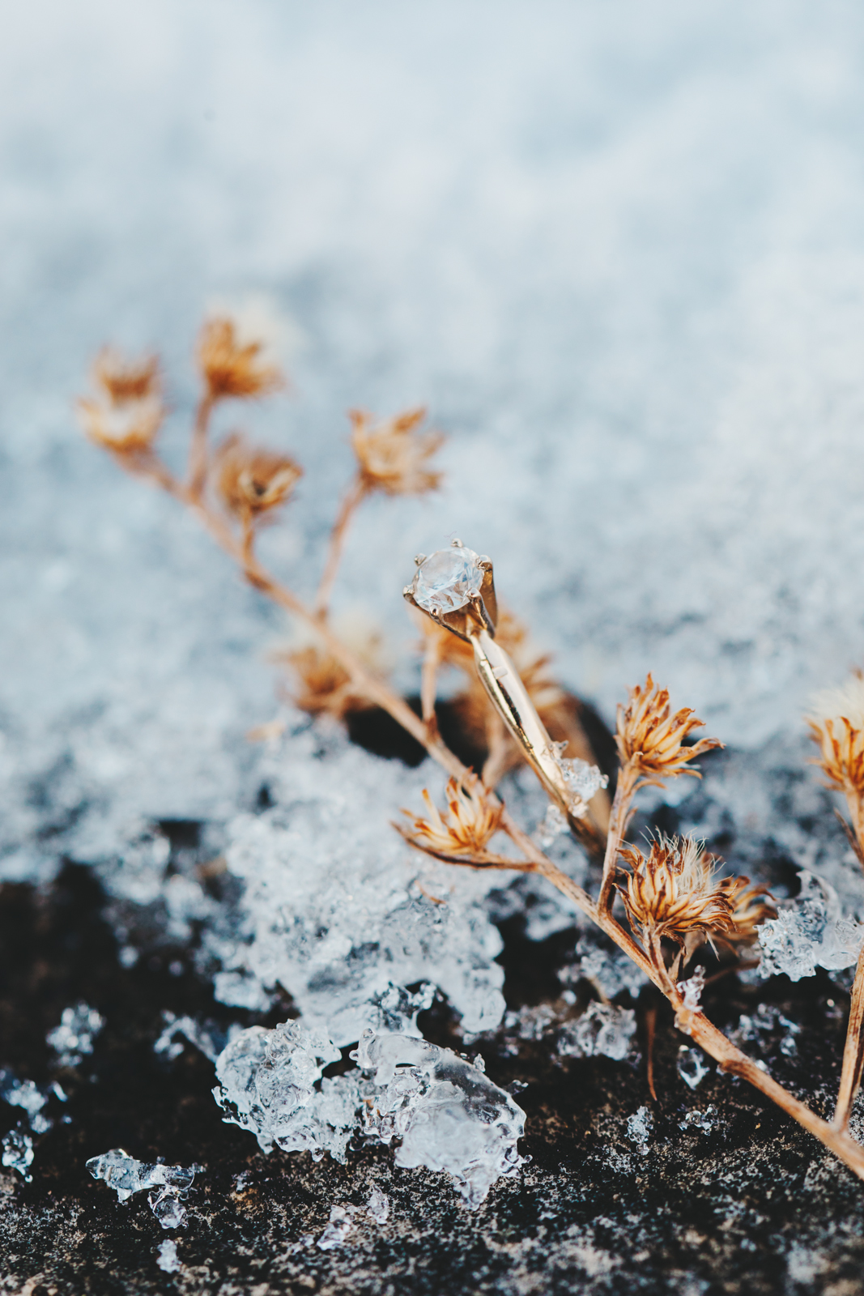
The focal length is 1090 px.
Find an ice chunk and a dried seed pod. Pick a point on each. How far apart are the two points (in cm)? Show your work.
Ice chunk: pixel (350, 902), depth ≈ 9.3 cm
Dried seed pod: pixel (678, 891), depth ≈ 7.4 cm
Gap in the image plane ≈ 2.4 cm
Depth gap = 9.3 - 7.4 = 1.9 cm
Straight-line distance = √(gap in the image plane² + depth gap²) = √(2.4² + 1.9²) = 3.1 cm
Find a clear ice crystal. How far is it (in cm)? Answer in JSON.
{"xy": [372, 1102], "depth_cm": 8.5}
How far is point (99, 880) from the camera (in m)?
0.117
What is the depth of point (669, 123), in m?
0.133
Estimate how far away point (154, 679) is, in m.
0.128
